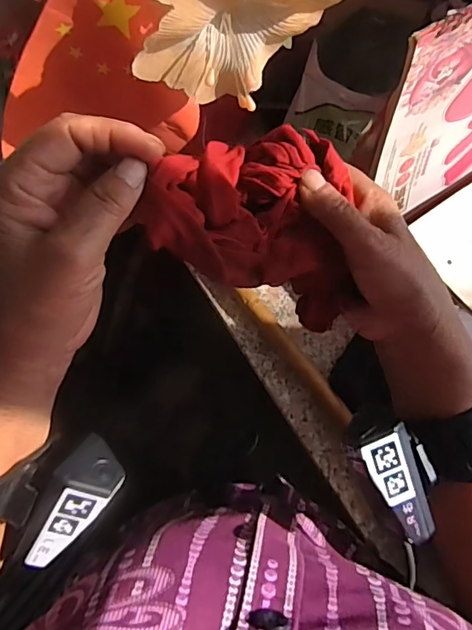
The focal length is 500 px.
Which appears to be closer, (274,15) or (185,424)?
(274,15)

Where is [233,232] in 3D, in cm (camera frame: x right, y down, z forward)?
(-0.1, -4.6, 25.9)

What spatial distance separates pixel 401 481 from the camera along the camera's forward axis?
0.962 ft

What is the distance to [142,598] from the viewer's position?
0.870 ft

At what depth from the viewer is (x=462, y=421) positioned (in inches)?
11.31

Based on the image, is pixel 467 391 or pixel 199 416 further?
pixel 199 416

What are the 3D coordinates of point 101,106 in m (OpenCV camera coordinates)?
(-0.096, -0.151, 0.340)

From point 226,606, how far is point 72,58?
32.1 cm

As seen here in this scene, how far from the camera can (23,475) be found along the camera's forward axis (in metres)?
0.277

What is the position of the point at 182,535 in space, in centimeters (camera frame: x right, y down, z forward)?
(-2.7, 11.2, 29.7)

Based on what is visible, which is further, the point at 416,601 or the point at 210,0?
the point at 416,601

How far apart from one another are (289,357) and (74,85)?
34.5 cm

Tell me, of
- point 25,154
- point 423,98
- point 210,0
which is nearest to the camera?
point 25,154

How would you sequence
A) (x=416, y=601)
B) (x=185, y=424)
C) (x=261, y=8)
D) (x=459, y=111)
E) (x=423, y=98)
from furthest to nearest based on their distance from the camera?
(x=185, y=424) > (x=459, y=111) > (x=423, y=98) > (x=416, y=601) > (x=261, y=8)

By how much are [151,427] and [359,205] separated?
107.1 cm

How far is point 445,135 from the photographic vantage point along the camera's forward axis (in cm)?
42.4

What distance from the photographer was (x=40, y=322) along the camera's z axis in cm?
21.9

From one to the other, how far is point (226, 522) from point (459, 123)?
1.220ft

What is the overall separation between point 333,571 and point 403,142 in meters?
0.306

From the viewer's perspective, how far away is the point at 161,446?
1285mm

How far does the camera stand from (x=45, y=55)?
297mm

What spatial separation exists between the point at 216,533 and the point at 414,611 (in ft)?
0.354

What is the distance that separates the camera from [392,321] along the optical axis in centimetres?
28.4
